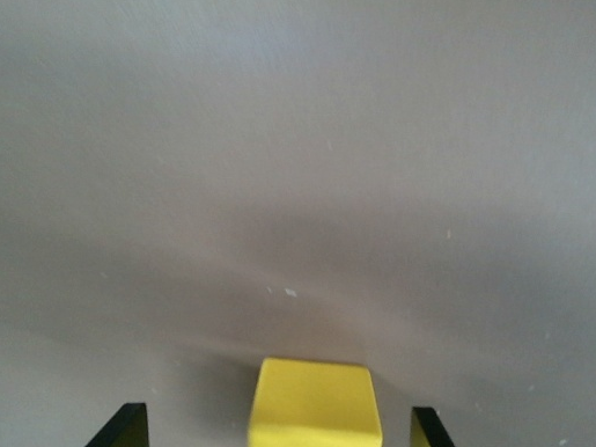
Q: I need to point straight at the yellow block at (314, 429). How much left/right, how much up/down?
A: The offset is 1.1 cm right and 0.5 cm down.
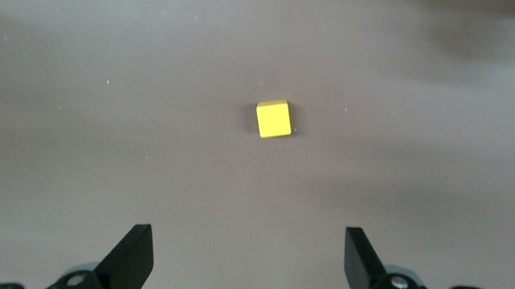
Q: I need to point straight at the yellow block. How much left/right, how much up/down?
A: The offset is 1.3 cm right and 2.2 cm up.
